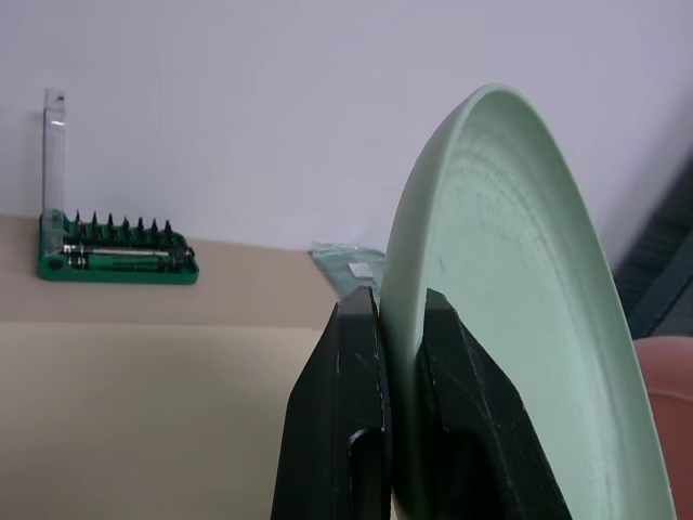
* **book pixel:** not visible
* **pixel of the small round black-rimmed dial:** not in view
* **pixel (x=426, y=353) z-depth:** 68 mm
* **pixel (x=653, y=496) z distance from camera:** 181 mm
